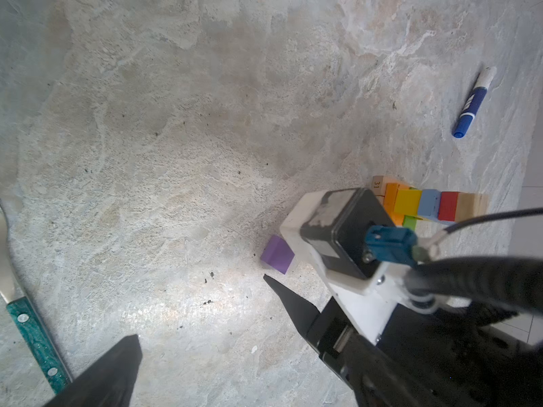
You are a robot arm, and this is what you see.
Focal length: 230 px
the blue marker pen at [474, 102] z distance from camera = 17.0 in
the tower at [430, 208] range from camera = 11.1 in
the spot at pixel [365, 311] depth from viewpoint = 5.6 in
camera-to-spot at pixel [143, 345] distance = 7.4 in
depth at the spot at pixel [141, 288] = 7.3 in
depth at the spot at pixel [506, 138] = 21.7 in
camera depth of the spot at pixel [117, 209] = 6.7 in
